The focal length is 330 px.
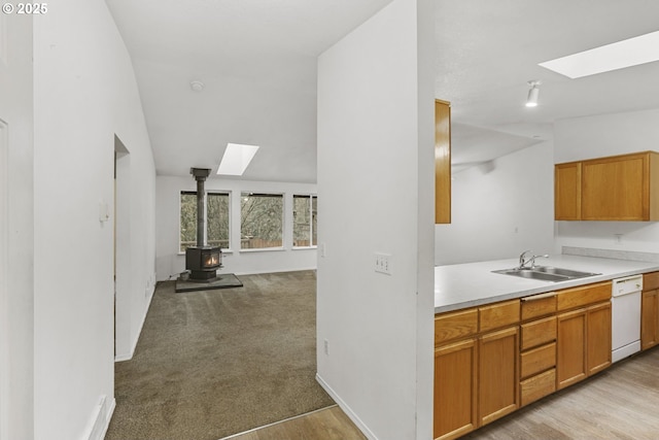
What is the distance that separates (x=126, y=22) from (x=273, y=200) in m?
5.78

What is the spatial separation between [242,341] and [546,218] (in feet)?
17.9

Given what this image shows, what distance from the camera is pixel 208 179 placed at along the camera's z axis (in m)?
7.13

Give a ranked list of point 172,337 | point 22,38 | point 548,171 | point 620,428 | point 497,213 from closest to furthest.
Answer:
point 22,38 → point 620,428 → point 172,337 → point 548,171 → point 497,213

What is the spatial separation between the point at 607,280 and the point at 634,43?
1942mm

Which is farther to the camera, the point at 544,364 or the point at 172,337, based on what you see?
the point at 172,337

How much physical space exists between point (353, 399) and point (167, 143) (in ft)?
15.1

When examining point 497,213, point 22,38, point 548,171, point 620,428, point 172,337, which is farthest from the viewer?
point 497,213

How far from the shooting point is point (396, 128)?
1819 mm

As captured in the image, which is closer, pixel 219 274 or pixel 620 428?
pixel 620 428

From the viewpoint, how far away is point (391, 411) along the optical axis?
6.00 ft

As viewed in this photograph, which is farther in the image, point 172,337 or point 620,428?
point 172,337

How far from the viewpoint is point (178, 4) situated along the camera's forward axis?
202 cm

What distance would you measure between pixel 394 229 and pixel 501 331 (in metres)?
1.00

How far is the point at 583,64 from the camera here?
2869mm

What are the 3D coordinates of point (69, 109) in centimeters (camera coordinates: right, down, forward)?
(-117, -50, 147)

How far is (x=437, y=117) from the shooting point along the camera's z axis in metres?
2.04

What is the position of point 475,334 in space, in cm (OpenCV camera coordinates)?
(87, 69, 195)

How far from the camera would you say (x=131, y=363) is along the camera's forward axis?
2.97m

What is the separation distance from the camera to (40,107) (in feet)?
3.86

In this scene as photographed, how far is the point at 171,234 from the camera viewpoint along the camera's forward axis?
22.5 ft

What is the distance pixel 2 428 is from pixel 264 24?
91.8 inches

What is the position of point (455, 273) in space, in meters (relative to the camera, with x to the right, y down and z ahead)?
(1.08, 0.46, 2.80)
